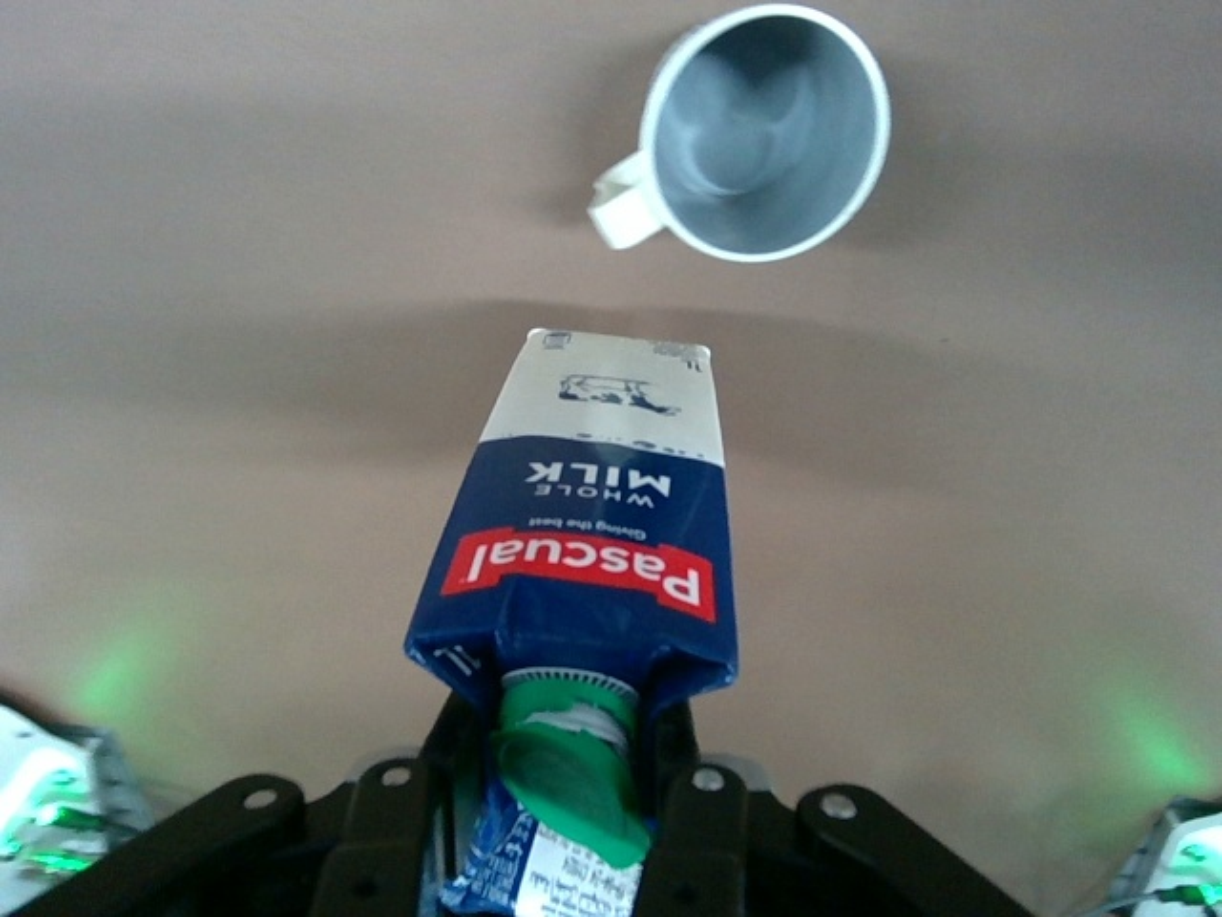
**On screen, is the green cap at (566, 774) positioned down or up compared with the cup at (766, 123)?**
down

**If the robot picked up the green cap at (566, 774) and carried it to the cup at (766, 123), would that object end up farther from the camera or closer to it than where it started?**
farther

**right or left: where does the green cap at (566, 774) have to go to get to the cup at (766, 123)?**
right

